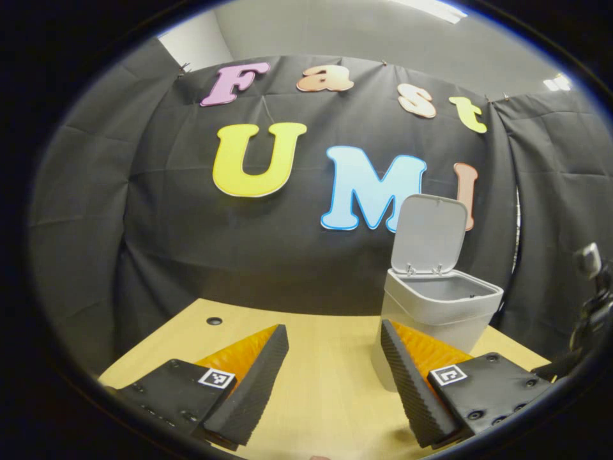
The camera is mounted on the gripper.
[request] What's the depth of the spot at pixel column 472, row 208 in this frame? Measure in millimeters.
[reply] Somewhere near 735 mm.
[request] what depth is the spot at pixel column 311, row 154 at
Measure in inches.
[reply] It's 29.0 in away.
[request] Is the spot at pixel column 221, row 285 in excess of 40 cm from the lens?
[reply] Yep.
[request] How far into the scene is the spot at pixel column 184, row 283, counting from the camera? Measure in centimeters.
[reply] Maybe 78.5 cm.
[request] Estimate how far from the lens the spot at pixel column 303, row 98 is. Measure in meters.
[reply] It's about 0.740 m away.
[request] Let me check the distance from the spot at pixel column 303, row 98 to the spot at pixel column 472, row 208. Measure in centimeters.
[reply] ~98.0 cm
